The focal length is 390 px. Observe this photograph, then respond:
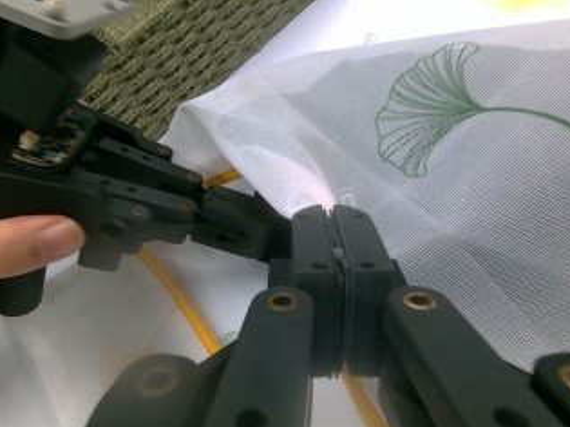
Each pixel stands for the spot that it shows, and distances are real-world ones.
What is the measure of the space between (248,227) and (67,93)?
89 millimetres

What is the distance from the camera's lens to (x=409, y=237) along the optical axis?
182mm

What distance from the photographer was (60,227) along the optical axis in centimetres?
14.8

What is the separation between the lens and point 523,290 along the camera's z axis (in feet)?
0.539

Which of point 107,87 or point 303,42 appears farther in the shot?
point 303,42

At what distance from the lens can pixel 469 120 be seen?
190mm

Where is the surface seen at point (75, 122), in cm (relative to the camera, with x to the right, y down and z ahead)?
(-9.1, -4.0, 17.3)

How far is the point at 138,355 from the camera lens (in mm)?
217

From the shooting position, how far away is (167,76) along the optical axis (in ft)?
0.974

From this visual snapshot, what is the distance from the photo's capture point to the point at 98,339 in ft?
0.758

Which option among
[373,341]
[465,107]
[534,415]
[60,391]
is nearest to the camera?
[534,415]

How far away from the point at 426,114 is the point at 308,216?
0.371ft

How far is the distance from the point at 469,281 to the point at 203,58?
250 mm

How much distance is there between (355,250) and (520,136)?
136 millimetres

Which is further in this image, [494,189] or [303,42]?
[303,42]

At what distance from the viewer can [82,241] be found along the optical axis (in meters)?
0.154

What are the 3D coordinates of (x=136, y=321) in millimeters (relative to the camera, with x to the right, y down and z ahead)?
(-86, 62, 229)

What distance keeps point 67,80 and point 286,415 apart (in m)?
0.134

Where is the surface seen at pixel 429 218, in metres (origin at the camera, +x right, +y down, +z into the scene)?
(0.068, 0.002, 0.184)

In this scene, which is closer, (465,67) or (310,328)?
(310,328)

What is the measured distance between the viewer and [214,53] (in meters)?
0.312

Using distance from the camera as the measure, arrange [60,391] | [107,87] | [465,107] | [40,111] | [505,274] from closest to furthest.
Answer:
[40,111] → [505,274] → [465,107] → [60,391] → [107,87]

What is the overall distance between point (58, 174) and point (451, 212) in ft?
0.546
